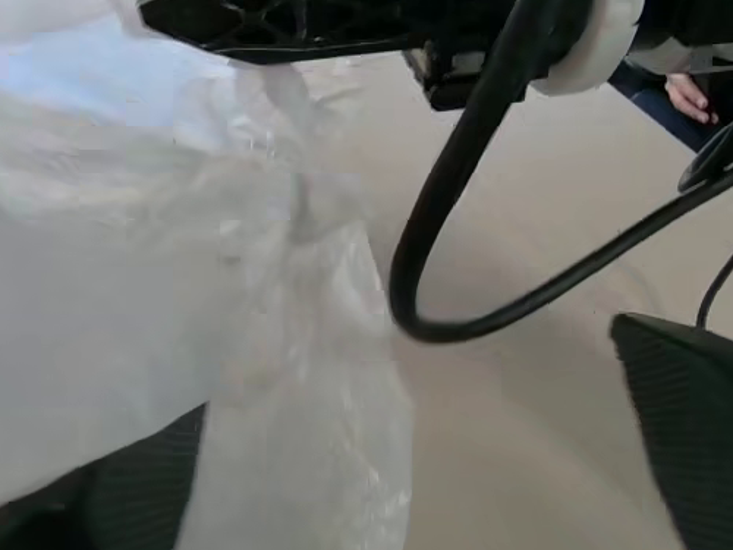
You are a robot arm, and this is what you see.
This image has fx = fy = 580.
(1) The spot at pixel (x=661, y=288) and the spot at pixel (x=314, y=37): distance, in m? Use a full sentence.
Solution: The spot at pixel (x=314, y=37) lies at a distance from the spot at pixel (x=661, y=288) of about 0.306 m.
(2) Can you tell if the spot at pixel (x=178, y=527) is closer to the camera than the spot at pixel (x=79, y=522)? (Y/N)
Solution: N
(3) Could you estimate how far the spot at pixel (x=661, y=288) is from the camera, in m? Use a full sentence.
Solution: The depth of the spot at pixel (x=661, y=288) is 0.358 m.
